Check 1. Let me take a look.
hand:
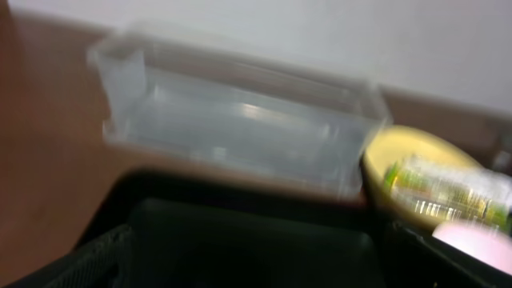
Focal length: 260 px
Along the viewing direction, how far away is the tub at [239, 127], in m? Its depth is about 0.376 metres.
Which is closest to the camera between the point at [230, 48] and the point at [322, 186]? Closer: the point at [322, 186]
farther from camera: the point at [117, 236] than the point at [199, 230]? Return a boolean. false
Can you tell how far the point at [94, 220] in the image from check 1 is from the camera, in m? Depth: 0.201 metres.
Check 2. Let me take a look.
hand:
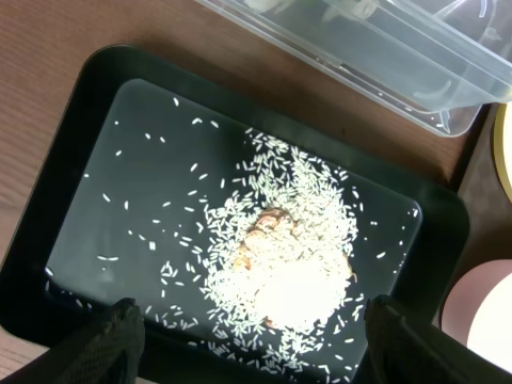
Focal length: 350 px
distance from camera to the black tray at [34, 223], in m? 0.213 metres, roughly.
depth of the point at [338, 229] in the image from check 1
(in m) That's 0.273 metres.
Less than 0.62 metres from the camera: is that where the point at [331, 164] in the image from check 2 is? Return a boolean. true
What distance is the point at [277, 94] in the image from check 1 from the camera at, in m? Approximately 0.468 metres.
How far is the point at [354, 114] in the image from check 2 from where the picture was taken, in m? Approximately 0.263 metres.
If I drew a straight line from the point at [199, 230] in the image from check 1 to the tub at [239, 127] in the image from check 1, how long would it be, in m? approx 0.171 metres
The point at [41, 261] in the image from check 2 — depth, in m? About 0.234 metres.
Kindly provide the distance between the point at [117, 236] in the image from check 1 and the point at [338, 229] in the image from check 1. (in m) About 0.238 metres.
